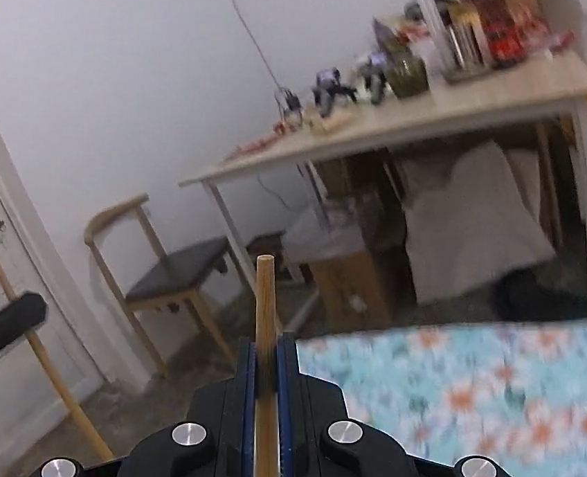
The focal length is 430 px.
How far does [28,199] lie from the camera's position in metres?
1.298

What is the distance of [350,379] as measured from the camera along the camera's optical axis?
1.608 feet

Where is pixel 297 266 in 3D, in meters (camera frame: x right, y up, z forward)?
(0.014, -0.095, 1.471)

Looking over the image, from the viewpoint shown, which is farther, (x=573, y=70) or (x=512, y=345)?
(x=573, y=70)

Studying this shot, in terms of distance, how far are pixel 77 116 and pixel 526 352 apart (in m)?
1.609

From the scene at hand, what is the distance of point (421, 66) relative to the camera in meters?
1.074

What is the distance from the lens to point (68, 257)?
4.607 feet

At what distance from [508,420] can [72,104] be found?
1.658 meters

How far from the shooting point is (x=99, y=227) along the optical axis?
1472mm

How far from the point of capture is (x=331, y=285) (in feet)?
4.504

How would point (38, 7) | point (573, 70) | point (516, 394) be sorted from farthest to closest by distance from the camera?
point (38, 7) > point (573, 70) > point (516, 394)

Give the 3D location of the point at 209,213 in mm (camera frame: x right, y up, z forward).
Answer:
(-377, 113, 1889)

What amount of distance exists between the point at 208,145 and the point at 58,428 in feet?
4.679

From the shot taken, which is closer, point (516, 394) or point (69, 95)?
point (516, 394)

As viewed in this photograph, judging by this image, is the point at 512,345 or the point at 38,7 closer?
the point at 512,345

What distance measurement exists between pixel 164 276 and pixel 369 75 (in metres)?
0.973

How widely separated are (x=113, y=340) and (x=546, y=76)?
164.8cm

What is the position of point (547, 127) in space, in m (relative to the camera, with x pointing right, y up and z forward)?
(0.974, 0.428, 1.383)

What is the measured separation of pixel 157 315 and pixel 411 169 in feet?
3.643

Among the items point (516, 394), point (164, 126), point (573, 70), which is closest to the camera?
point (516, 394)

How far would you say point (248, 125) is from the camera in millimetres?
2130

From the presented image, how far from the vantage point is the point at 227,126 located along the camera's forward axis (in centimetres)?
202.3

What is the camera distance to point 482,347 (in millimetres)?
443
